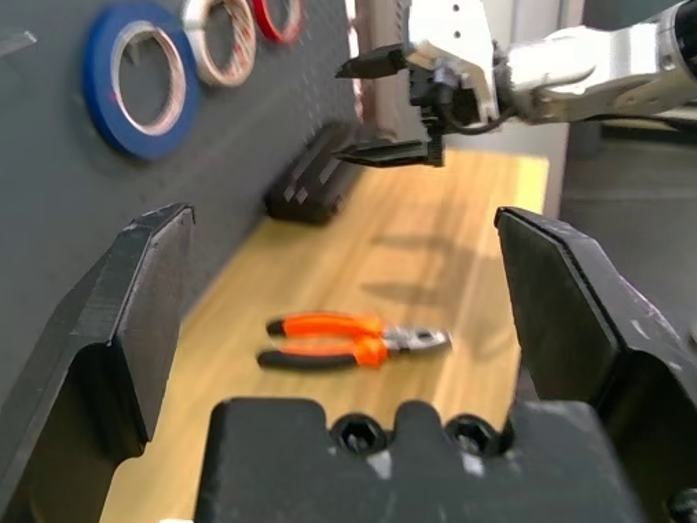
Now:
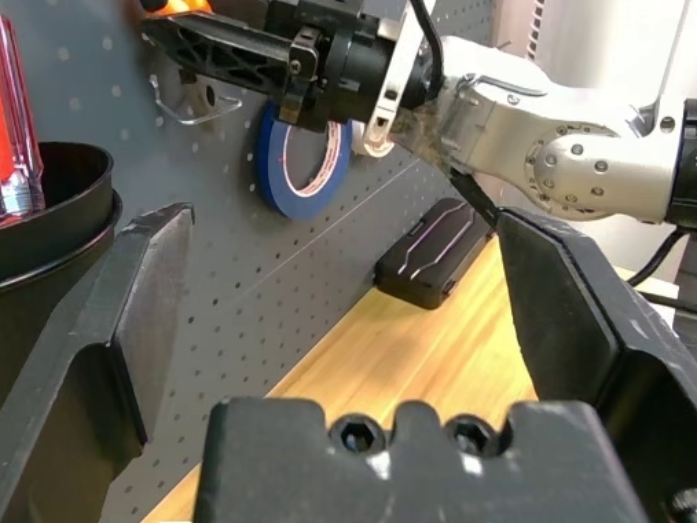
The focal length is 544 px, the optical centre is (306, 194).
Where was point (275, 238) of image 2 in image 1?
[135, 182]
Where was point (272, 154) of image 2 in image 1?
[102, 93]
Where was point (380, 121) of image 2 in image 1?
moved
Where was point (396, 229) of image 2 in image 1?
[279, 158]
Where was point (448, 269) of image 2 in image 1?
[335, 186]
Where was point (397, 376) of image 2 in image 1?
[294, 295]
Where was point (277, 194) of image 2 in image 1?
[120, 136]
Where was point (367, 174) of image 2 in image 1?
[228, 103]
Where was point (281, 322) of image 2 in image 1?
hidden
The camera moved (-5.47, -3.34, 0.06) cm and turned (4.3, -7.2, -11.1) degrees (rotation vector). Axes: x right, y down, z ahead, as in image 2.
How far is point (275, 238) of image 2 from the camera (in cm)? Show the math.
Match in image 1: (135, 182)
Lens distortion: small
With the camera's turn undone = (135, 182) rotated by (-4.3, 7.2, 11.1) degrees = (209, 197)
Shift in x = 209 - 275 = -66 px
Pixels from centre = 209 - 306 = -97 px
Depth = (focal length × move right - pixels from centre × move ahead) / shift = (544 × (-5.47) - (-97) × 0.06) / (-66) = (-2975.68 - (-5.82)) / (-66) = -2969.86 / (-66) = 45.0 cm
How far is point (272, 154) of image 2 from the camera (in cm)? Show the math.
Match in image 1: (102, 93)
Lens distortion: small
With the camera's turn undone = (102, 93) rotated by (-4.3, 7.2, 11.1) degrees = (197, 108)
Shift in x = 197 - 272 = -75 px
Pixels from centre = 197 - 306 = -109 px
Depth = (focal length × move right - pixels from centre × move ahead) / shift = (544 × (-5.47) - (-109) × 0.06) / (-75) = (-2975.68 - (-6.54)) / (-75) = -2969.14 / (-75) = 39.6 cm
